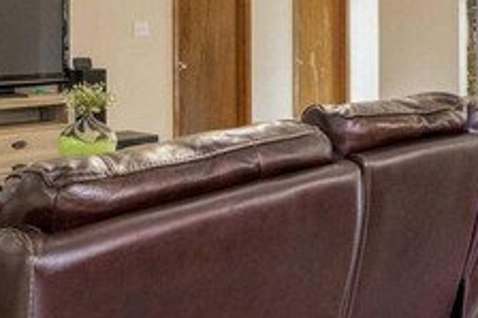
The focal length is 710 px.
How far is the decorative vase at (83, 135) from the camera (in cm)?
332.2
